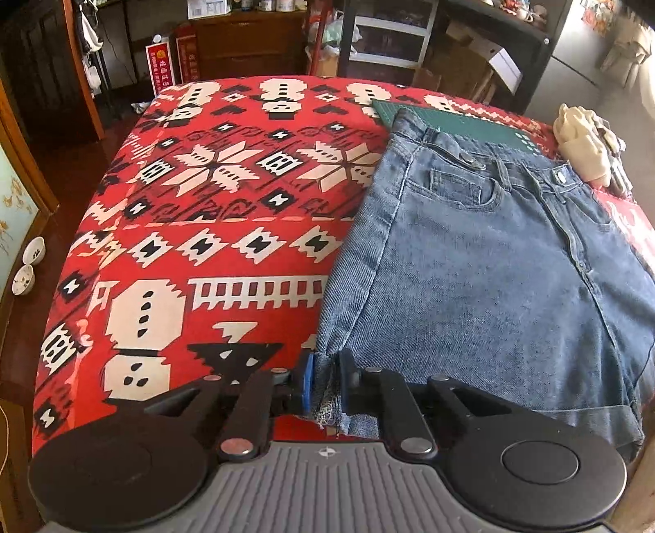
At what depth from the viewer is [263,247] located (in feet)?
0.741

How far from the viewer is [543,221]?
0.267m

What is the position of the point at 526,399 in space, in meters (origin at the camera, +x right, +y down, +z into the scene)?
(0.136, 0.078, 0.166)

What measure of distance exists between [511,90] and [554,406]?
162.5 centimetres

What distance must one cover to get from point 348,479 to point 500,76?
166.2 centimetres

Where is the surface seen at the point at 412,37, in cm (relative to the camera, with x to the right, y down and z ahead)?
(44.0, -129.6, 115.0)

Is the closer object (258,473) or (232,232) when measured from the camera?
(258,473)

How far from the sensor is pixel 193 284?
202 mm

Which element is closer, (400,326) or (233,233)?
(400,326)

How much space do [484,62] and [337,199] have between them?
1418mm

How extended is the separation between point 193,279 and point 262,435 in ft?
0.546

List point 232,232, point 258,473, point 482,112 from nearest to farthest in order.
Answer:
point 258,473
point 232,232
point 482,112

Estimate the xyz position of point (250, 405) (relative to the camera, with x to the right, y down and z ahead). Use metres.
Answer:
(-0.021, 0.033, 0.078)

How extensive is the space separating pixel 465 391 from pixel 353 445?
4.7 centimetres

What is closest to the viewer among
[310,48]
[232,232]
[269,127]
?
[232,232]

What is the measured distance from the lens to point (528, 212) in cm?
27.1

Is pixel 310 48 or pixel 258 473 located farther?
pixel 310 48

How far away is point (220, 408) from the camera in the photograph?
8.5cm

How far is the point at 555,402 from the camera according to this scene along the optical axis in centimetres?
16.5

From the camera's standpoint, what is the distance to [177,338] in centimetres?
18.1

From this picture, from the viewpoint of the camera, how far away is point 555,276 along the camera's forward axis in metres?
0.229

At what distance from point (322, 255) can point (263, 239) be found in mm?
48

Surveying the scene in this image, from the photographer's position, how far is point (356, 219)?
0.676 feet
